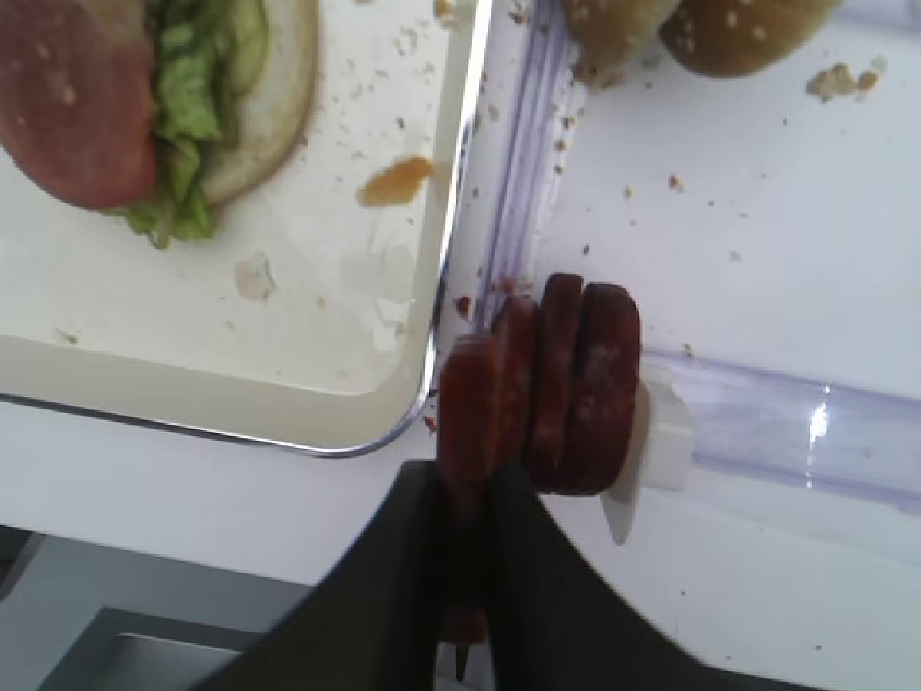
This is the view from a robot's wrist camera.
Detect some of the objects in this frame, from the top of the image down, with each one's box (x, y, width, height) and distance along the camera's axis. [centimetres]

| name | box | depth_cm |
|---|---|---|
| clear plastic tray | [478, 0, 443, 510] | 20.6 |
| sandwich | [0, 0, 317, 249] | 17.1 |
| red sausage slice | [0, 0, 155, 209] | 17.0 |
| brown bread roll | [661, 0, 179, 78] | 14.2 |
| brown bread roll | [563, 0, 116, 71] | 14.1 |
| red sausage slice | [525, 274, 58, 218] | 16.7 |
| red sausage slice | [558, 284, 82, 211] | 16.2 |
| red sausage slice | [492, 297, 48, 167] | 16.5 |
| red sausage slice | [437, 335, 64, 310] | 10.2 |

